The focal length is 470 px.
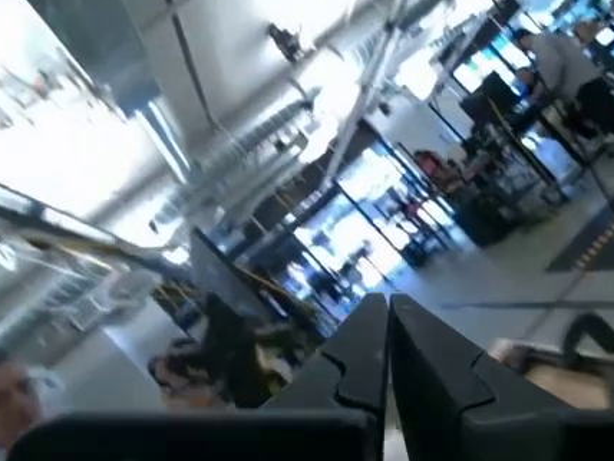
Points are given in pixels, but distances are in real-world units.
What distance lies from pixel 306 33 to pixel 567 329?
3771 millimetres

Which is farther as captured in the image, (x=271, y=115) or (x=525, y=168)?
(x=271, y=115)

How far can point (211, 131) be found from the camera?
426.0 cm

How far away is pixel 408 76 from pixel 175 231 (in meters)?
2.62

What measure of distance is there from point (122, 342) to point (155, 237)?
950 mm

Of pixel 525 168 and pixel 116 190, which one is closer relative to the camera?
pixel 525 168

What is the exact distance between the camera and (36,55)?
255.9cm

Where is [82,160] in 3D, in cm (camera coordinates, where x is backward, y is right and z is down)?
(-344.4, -158.9, -50.1)

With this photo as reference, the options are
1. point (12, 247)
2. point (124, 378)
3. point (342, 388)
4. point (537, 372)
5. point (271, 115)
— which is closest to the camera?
point (342, 388)

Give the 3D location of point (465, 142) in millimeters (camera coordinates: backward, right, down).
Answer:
(-4028, 1413, -779)

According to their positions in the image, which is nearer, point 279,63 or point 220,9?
point 220,9

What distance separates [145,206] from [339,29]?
7.756 ft

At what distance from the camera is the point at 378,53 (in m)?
4.24

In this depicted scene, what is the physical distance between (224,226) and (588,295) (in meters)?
3.17

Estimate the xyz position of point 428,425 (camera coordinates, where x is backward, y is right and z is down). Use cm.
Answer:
(-7.1, 1.9, 3.0)

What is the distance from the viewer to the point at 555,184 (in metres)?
3.63

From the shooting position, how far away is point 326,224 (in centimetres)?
447.6

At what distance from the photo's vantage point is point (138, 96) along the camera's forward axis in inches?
107.29

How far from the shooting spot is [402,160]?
169.85 inches

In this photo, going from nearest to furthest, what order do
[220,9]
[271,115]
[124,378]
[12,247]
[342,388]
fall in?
[342,388] → [220,9] → [12,247] → [124,378] → [271,115]

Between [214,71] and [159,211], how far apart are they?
1.41 metres

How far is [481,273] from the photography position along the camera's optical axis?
3.65 metres

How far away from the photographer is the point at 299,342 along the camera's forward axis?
708 mm
